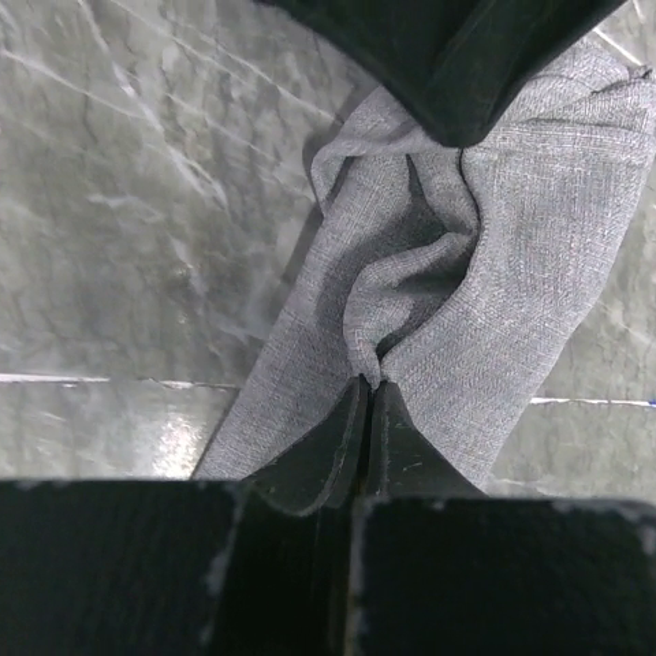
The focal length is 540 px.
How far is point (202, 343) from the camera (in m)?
0.166
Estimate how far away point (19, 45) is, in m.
0.139
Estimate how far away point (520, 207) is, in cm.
16.3
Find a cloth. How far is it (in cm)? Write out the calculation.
Position in the image: (457, 265)
Endpoints: (319, 231), (574, 328)
Size in the image = sqrt((574 - 319)**2 + (328 - 231)**2) = 273 px
Real size ~ 8.6 cm
Distance from the camera = focal length * real size / size in the image = 540 * 8.6 / 273 = 17.0 cm
